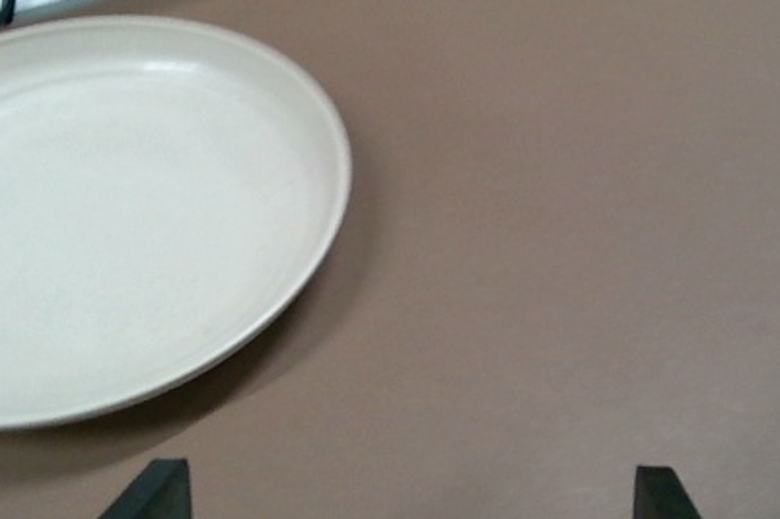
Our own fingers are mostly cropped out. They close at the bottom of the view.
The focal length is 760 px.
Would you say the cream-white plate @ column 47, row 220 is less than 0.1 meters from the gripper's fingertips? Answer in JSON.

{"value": false}

